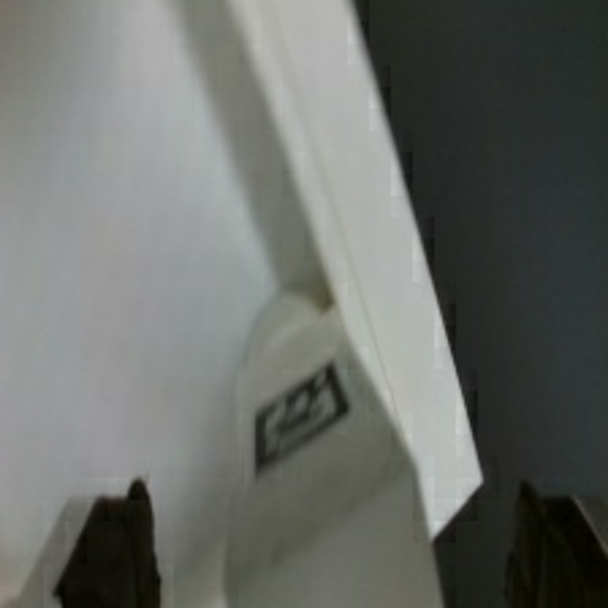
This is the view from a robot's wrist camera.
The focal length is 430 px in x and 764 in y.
How far from the camera would you say the point at (582, 177) is, in mm?
Answer: Estimated at 171 mm.
The point at (413, 327) is how far from the camera, in mm?
Answer: The point at (413, 327) sits about 136 mm away.
As seen in the photo, which lies farther from the camera: the point at (28, 253) or the point at (80, 533)?
Answer: The point at (28, 253).
Checking: how far is the point at (161, 52) from my camera right now, in mm?
Answer: 141 mm, roughly.
The point at (525, 66) to the point at (316, 302), how far, in mm?
Answer: Just about 94 mm.
More than 100 mm between the camera and the point at (316, 302)?
Answer: Yes
what depth is the point at (525, 66) at
In mm, please.
Answer: 162 mm.
